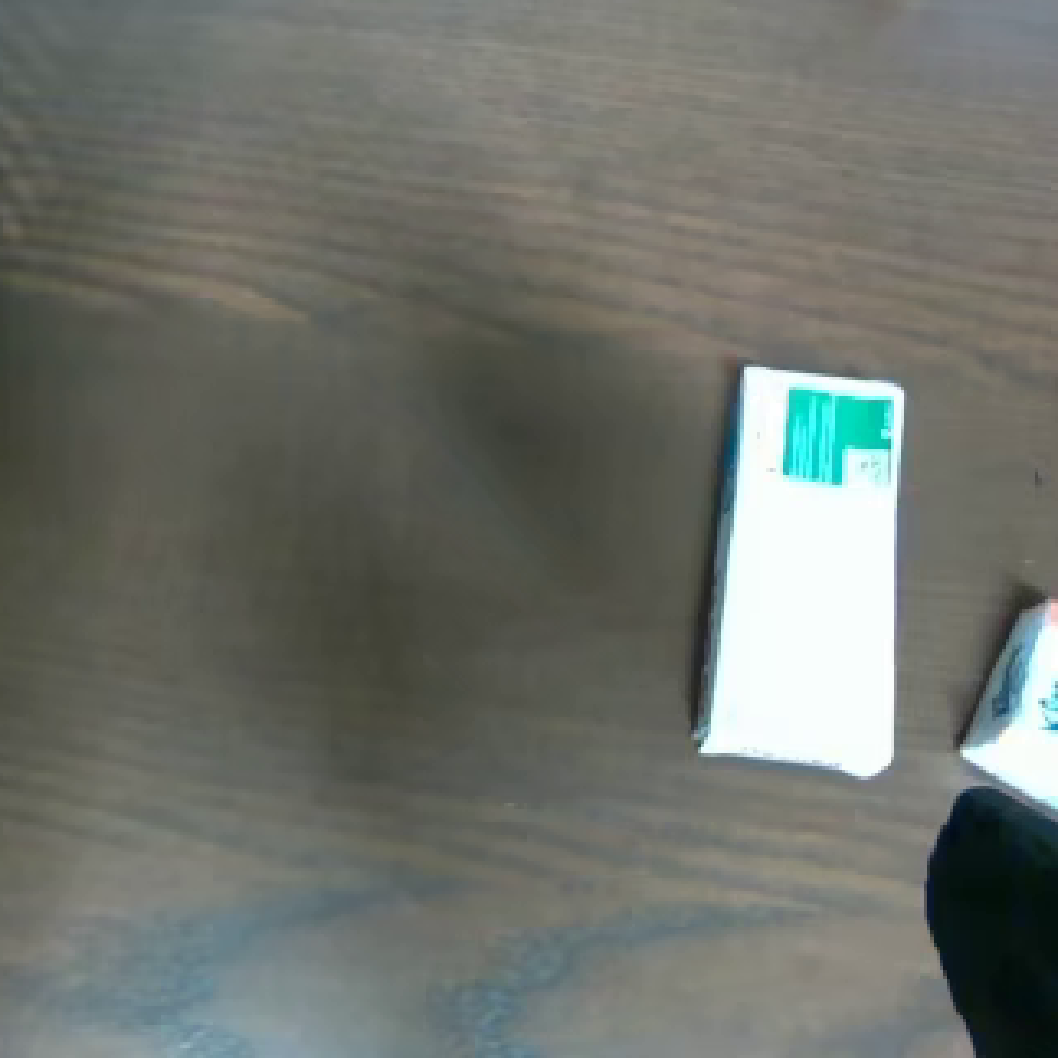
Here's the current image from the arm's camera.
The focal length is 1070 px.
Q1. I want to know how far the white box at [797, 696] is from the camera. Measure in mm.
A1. Approximately 302 millimeters

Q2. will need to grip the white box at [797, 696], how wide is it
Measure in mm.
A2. Approximately 51 millimeters

